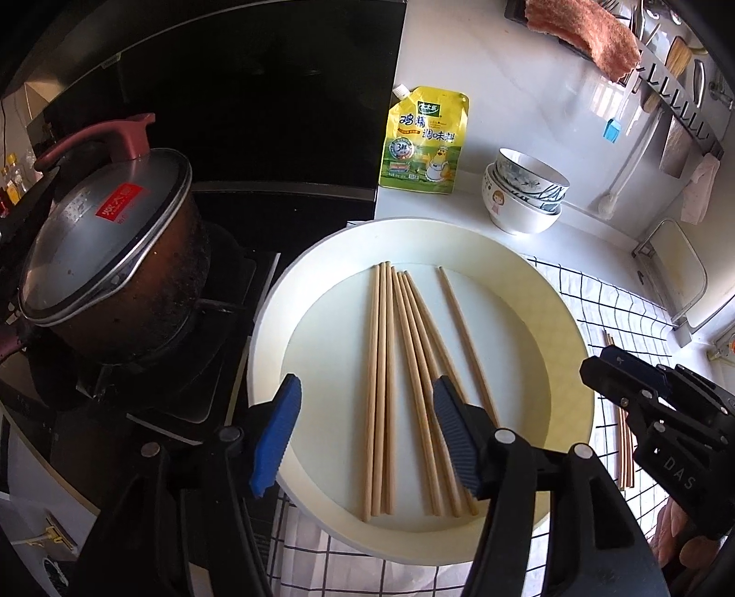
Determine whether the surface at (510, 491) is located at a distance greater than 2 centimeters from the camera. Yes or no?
yes
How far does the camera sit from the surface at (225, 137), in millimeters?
Depth: 329 millimeters.
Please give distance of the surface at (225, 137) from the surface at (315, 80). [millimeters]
approx 159 millimeters
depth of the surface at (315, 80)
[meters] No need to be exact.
It's 0.27 meters away.
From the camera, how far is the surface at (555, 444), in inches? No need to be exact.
The surface at (555, 444) sits about 8 inches away.
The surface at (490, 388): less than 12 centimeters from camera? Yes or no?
no
